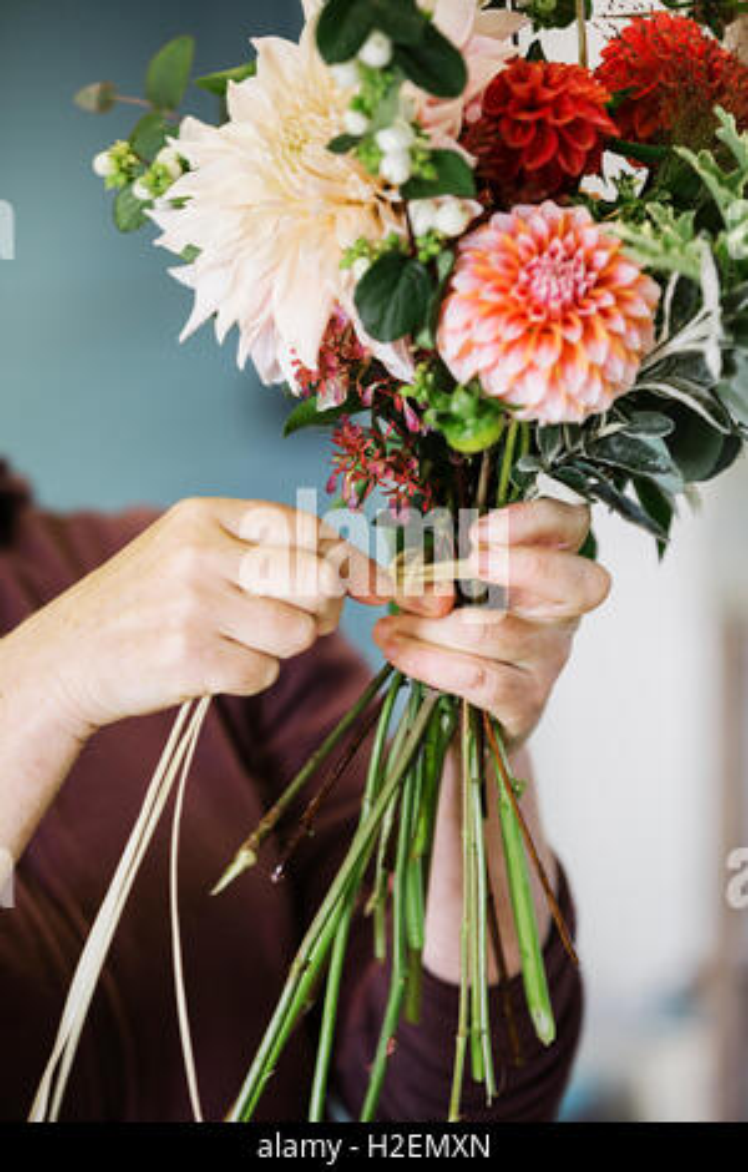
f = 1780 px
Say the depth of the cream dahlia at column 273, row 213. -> 28.5 inches
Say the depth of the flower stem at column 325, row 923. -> 31.4 inches
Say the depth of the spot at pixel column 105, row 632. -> 31.3 inches
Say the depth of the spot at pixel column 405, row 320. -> 27.6 inches
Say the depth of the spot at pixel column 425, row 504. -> 31.5 inches
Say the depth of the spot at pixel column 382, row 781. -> 32.9 inches
